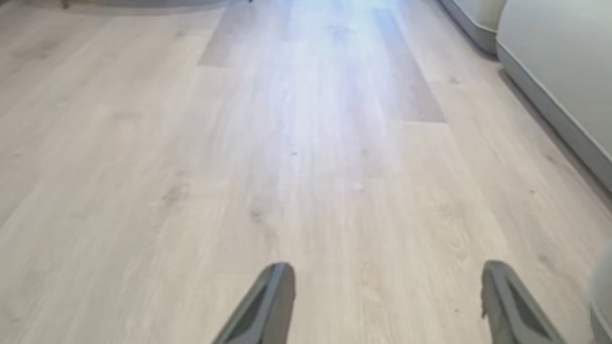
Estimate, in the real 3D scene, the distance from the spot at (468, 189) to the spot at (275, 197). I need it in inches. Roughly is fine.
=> 17 in
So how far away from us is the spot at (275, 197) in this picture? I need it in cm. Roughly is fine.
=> 100 cm
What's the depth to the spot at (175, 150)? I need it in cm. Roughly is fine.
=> 115 cm
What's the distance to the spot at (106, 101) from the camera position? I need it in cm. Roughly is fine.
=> 136 cm
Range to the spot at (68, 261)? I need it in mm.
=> 843 mm
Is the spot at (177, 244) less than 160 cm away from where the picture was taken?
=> Yes
